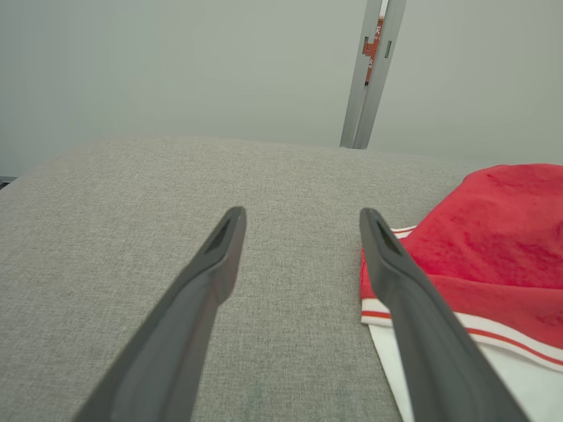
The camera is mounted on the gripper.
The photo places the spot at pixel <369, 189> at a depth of 32.7 cm.
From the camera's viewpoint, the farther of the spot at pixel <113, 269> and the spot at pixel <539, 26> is the spot at pixel <539, 26>.
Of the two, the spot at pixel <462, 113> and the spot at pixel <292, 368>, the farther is the spot at pixel <462, 113>.
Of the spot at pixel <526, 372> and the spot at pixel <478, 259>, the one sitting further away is the spot at pixel <478, 259>.
